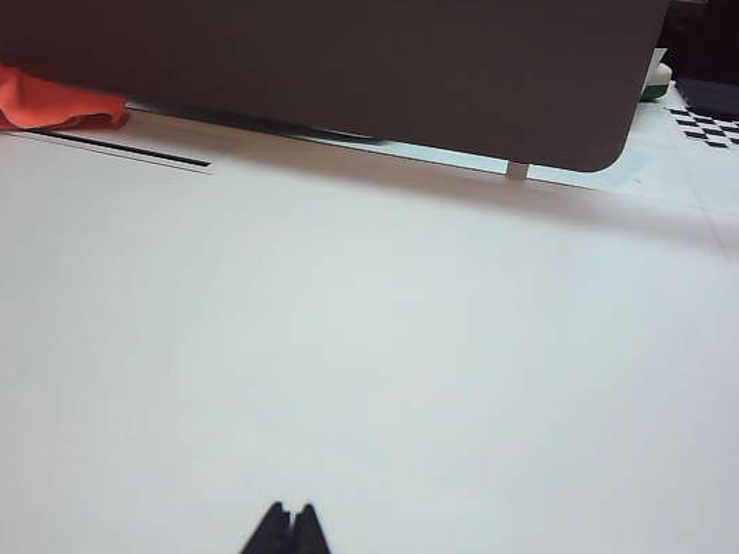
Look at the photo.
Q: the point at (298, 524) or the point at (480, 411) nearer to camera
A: The point at (298, 524)
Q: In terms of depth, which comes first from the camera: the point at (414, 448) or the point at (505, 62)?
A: The point at (414, 448)
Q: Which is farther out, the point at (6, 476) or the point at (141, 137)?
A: The point at (141, 137)
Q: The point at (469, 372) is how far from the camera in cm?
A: Approx. 40.2 centimeters
